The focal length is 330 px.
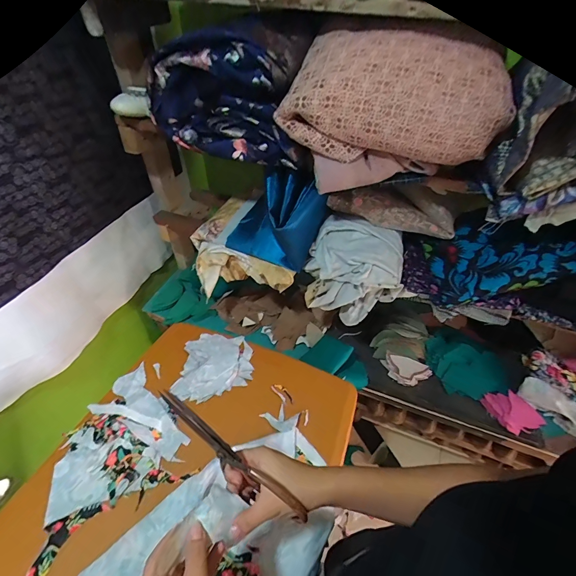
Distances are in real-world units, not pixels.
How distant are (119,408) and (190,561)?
1.405ft

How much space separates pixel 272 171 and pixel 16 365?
703mm

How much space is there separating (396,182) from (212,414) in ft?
1.83

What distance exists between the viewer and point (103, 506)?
54.0cm

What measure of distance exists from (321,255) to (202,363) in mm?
349

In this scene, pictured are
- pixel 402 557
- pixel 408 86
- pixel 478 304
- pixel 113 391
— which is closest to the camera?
pixel 402 557

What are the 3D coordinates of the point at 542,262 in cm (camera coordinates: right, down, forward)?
(42.4, -4.2, 55.5)

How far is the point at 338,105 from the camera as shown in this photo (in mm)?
478

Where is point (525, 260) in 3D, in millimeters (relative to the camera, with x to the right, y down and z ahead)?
(403, -46, 565)

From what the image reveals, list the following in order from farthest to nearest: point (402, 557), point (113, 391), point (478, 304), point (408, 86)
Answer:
point (113, 391) > point (478, 304) > point (408, 86) > point (402, 557)

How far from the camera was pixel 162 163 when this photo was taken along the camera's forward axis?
869 millimetres

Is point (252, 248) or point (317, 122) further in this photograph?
point (252, 248)

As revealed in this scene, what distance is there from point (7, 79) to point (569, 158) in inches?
35.14

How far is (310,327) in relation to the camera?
0.90 m

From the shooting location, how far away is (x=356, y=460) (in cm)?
125.1

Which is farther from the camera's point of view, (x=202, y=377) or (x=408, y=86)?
(x=202, y=377)

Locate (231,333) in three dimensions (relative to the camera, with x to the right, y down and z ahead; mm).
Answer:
(-157, 126, 928)

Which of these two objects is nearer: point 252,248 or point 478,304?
point 478,304

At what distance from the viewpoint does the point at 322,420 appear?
2.337 ft

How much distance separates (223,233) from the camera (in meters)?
0.74

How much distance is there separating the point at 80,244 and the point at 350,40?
713 millimetres

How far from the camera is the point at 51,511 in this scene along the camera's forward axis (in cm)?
53.3

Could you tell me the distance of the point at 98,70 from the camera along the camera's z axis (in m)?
0.72
